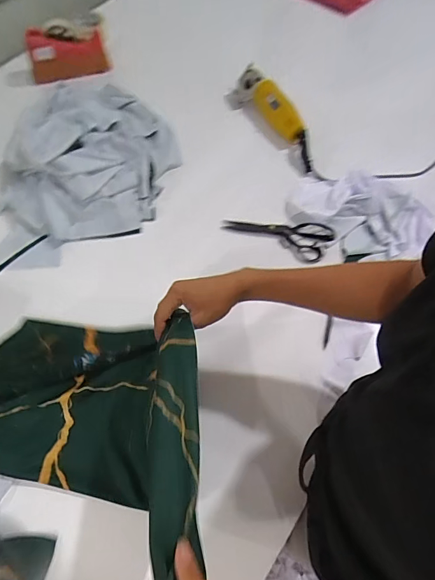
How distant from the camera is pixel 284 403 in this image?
2.025ft

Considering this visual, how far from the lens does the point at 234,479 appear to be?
0.549m

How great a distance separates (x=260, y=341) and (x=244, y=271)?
0.696 ft

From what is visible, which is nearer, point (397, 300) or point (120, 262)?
point (397, 300)

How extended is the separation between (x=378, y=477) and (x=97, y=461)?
39.8 centimetres

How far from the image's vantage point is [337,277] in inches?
19.78

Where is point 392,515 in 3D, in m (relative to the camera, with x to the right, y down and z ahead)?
(0.171, 0.219, 0.349)

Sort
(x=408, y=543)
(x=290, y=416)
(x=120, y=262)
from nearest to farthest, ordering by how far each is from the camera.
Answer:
(x=408, y=543) → (x=290, y=416) → (x=120, y=262)

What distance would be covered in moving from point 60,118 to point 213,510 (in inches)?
34.04

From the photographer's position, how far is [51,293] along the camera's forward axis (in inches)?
28.62

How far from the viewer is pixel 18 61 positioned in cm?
116.8

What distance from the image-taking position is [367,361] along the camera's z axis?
64.4 centimetres

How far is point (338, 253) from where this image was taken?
2.552 ft

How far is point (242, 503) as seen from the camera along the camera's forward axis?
525mm

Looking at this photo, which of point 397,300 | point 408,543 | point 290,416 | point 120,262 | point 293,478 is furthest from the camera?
point 120,262

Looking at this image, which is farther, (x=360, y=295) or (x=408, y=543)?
(x=360, y=295)

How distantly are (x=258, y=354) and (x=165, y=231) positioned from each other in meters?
0.326

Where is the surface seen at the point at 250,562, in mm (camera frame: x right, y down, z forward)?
(46, 373, 485)

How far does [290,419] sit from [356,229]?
1.396 feet

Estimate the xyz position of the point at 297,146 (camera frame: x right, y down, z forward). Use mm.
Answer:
(192, -337, 968)

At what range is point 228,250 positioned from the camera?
80.1 cm

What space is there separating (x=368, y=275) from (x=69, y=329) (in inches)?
19.63

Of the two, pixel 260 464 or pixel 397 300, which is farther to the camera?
pixel 260 464
